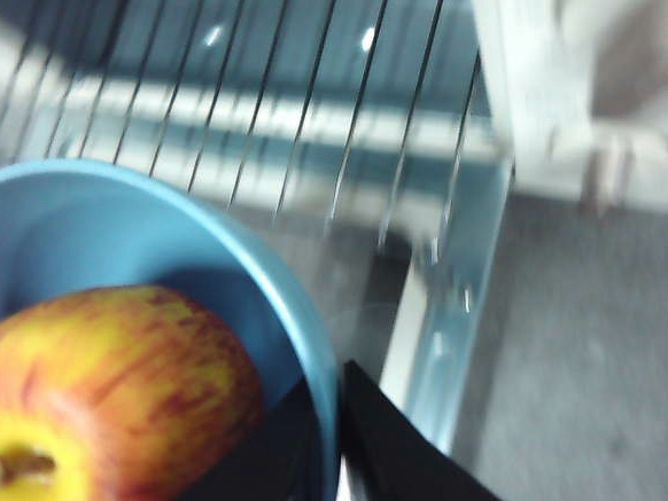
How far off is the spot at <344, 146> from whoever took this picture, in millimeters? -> Close to 283 mm.
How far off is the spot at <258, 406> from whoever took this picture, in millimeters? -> Close to 114 mm.
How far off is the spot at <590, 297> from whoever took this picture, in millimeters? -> Close to 232 mm.
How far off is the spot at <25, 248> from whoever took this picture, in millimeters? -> Close to 130 mm.
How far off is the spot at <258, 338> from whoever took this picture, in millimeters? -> Close to 138 mm.
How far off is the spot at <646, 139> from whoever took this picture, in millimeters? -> Close to 151 mm.
